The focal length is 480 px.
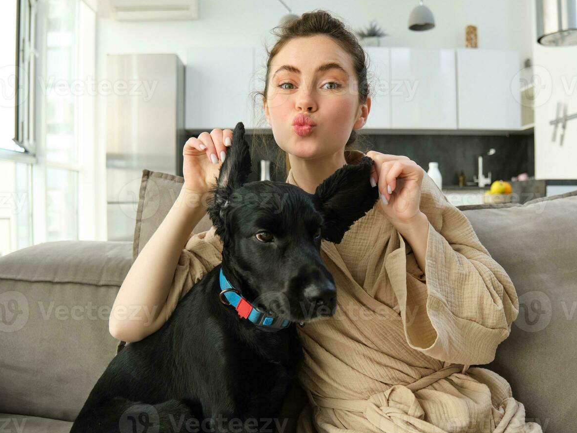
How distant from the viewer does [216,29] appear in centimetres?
552

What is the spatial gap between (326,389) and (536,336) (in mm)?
519

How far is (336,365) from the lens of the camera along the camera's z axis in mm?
1003

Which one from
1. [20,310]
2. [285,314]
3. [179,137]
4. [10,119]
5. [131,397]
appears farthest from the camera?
[179,137]

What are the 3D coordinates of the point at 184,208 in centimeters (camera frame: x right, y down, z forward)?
(-23, -2, 105)

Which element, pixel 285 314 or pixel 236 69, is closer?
pixel 285 314

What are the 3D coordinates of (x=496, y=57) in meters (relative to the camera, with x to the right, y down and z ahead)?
(2.26, -1.73, 5.14)

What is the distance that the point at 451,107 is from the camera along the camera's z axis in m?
5.17

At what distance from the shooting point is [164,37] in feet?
18.1

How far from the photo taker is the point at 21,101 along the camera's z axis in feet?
11.6

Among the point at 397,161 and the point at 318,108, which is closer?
the point at 397,161

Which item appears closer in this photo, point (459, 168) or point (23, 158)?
point (23, 158)

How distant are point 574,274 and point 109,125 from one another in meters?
4.76

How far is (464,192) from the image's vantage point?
205 inches

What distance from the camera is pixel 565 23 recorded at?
321 cm

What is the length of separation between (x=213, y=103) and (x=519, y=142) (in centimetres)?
358

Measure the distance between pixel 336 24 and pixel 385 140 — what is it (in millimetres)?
4514

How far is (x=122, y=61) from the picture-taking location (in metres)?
4.88

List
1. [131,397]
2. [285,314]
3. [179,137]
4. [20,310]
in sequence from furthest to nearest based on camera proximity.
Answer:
[179,137] > [20,310] > [131,397] > [285,314]

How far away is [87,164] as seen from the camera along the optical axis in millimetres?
5434

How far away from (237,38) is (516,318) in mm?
5120

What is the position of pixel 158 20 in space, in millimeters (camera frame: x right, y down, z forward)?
(-1474, -2230, 5484)

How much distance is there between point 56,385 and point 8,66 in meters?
3.29
